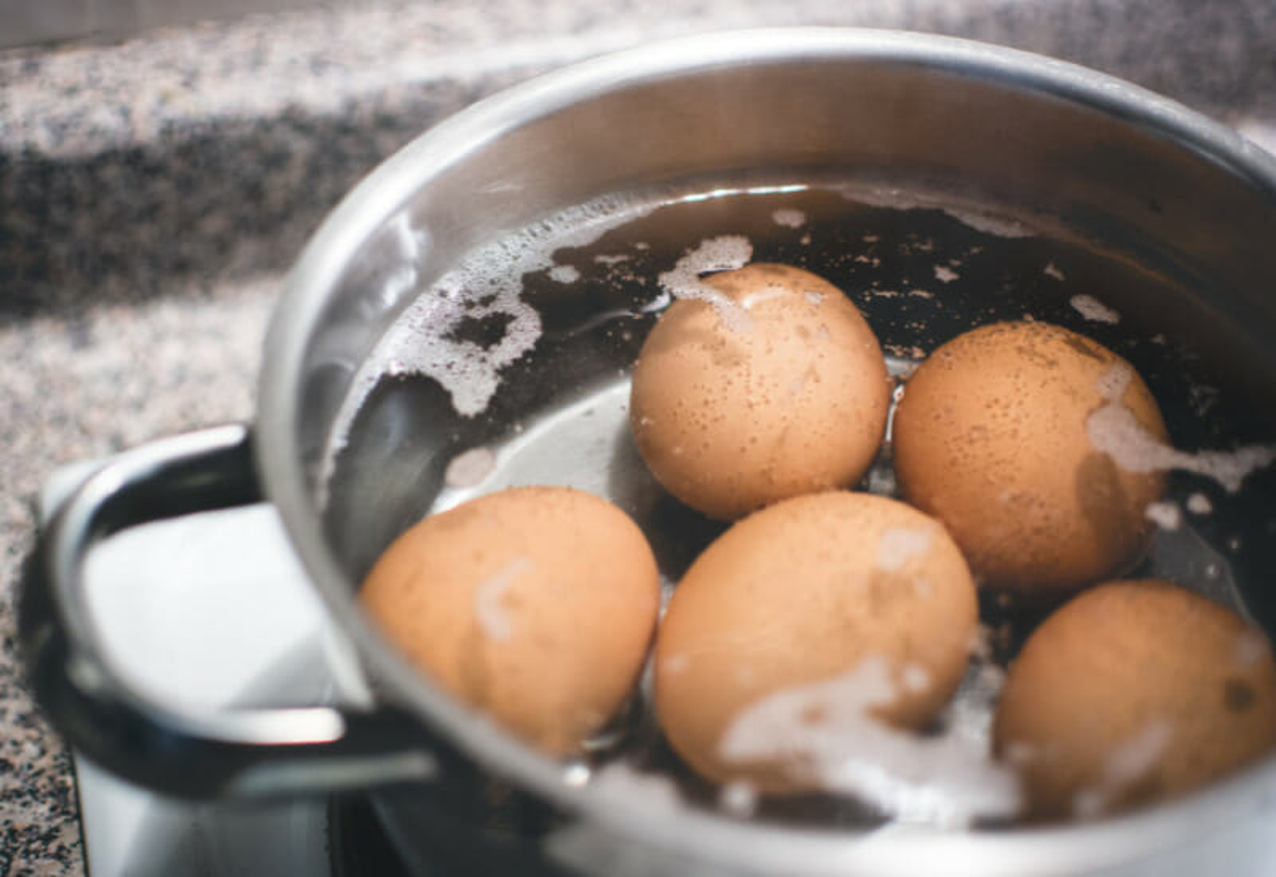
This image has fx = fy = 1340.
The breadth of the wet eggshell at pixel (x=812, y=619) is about four centimetres.
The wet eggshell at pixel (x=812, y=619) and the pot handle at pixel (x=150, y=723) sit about ten centimetres from each other.
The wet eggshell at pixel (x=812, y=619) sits twenty-one centimetres from the camera.
